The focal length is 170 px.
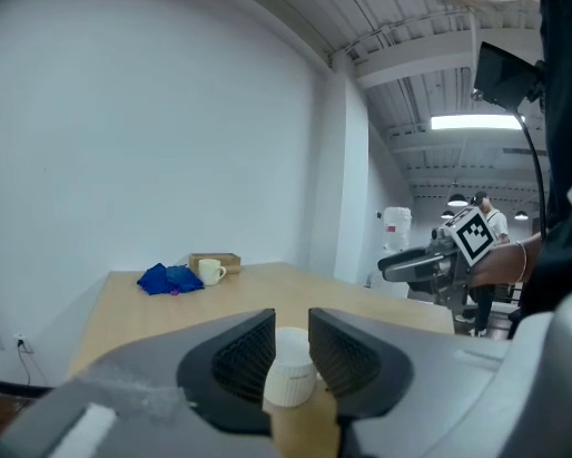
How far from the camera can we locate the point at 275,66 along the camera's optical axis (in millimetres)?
949

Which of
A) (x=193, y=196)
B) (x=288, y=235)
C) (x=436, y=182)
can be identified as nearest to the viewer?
(x=193, y=196)

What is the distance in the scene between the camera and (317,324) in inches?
3.60

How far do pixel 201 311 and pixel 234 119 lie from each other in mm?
947

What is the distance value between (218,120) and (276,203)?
0.611m

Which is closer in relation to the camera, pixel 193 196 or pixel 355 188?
pixel 193 196

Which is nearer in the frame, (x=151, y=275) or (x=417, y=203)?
(x=151, y=275)

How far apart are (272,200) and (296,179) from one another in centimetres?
27.9

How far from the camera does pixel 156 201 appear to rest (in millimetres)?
631

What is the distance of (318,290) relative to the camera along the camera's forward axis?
704 mm

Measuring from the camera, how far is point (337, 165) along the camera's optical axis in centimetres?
128.9

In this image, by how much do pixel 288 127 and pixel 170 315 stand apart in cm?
127.0

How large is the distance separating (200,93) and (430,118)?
11.038ft

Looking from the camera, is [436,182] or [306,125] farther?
[436,182]

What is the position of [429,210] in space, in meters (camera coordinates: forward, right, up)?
(3.773, 3.902, 0.484)

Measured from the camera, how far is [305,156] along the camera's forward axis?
1268 millimetres

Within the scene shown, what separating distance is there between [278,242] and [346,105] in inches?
52.10

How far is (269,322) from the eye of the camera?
0.321ft

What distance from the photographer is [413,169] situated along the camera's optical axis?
3757mm

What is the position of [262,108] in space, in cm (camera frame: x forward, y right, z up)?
(94.2, -15.7, 77.9)

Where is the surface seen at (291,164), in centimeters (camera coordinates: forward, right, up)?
(117.2, 3.6, 46.9)

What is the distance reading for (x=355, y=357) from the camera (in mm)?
61

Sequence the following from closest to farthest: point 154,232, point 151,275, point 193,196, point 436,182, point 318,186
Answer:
1. point 151,275
2. point 154,232
3. point 193,196
4. point 318,186
5. point 436,182
